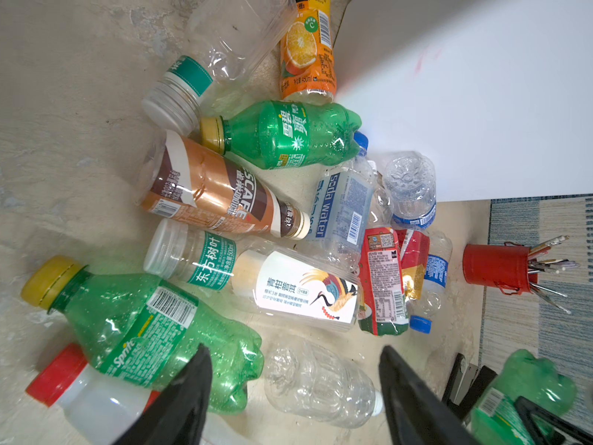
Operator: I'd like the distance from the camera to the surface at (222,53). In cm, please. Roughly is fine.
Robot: About 20 cm
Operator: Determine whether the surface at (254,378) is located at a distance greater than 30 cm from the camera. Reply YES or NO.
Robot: NO
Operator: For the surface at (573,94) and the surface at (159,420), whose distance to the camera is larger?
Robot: The surface at (573,94)
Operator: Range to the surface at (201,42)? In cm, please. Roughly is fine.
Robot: About 19 cm
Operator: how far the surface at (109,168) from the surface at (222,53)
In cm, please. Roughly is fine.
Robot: About 12 cm
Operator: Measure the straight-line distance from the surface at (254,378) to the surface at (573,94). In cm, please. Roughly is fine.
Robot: About 32 cm
